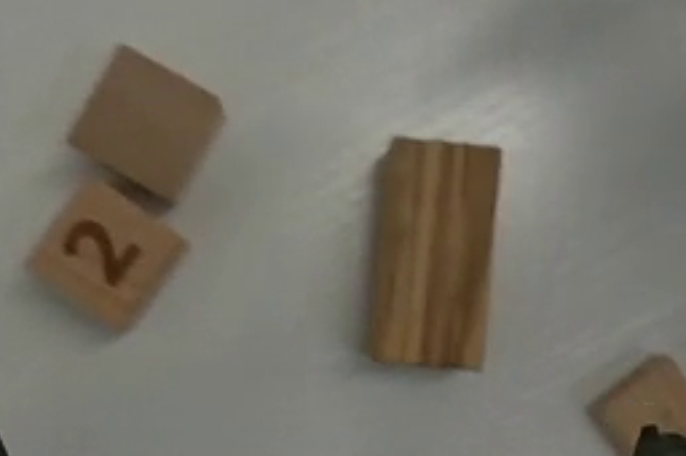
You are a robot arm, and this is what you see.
Grasp planning: width of the grooved bar?
Roughly 1.3 inches.

What's the camera's distance to the grooved bar?
Roughly 10.9 inches.

Whats the length of the grooved bar
Roughly 2.3 inches.

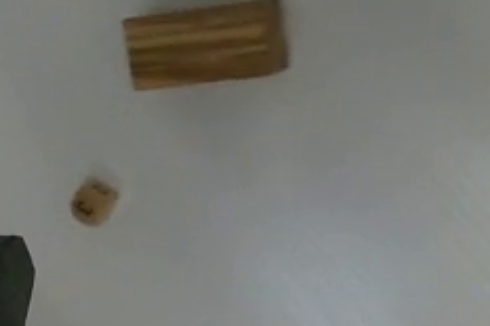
Grasp planning: width of the darker short bar?
Roughly 1.1 inches.

What's the camera's distance to the darker short bar?
Roughly 12.8 inches.

Whats the length of the darker short bar
Roughly 2.5 inches.

